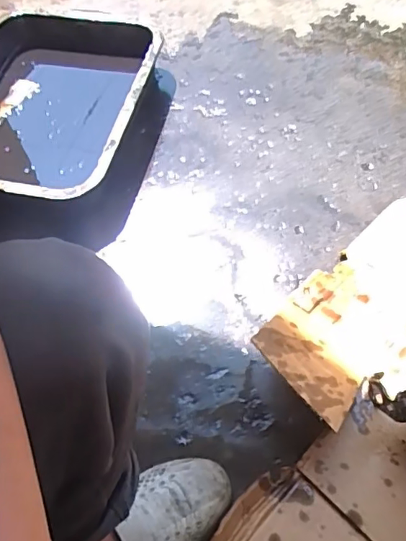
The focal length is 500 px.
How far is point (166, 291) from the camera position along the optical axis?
2.752ft

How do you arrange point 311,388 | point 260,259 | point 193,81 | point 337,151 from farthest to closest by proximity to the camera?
point 193,81 → point 337,151 → point 260,259 → point 311,388

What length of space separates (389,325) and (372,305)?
0.04 m

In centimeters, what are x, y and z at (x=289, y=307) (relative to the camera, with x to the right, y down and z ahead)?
(12.9, 5.5, 74.6)

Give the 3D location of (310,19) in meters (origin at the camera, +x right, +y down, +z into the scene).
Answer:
(0.255, -0.596, 1.171)

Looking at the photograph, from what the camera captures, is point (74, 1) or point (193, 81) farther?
point (74, 1)

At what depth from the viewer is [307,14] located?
1.18m

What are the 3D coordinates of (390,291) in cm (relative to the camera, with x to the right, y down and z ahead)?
(29.1, 3.3, 77.3)

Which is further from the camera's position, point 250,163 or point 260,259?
point 250,163

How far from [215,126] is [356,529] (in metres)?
0.76

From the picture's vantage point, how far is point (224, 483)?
628 mm

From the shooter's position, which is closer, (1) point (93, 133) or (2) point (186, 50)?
(1) point (93, 133)

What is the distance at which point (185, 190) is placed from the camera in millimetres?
944

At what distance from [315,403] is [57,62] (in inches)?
39.00

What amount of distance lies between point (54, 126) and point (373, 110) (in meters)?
0.65

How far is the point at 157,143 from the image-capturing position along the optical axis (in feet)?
3.31

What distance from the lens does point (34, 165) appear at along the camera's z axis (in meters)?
0.98

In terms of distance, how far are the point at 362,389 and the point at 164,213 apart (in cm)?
46.1

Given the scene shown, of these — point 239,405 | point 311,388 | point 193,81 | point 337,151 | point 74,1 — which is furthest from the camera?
point 74,1

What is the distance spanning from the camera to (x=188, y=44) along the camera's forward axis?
1170 mm

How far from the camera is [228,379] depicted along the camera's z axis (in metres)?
0.74

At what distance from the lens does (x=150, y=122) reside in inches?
41.69

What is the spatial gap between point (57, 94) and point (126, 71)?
0.17 m
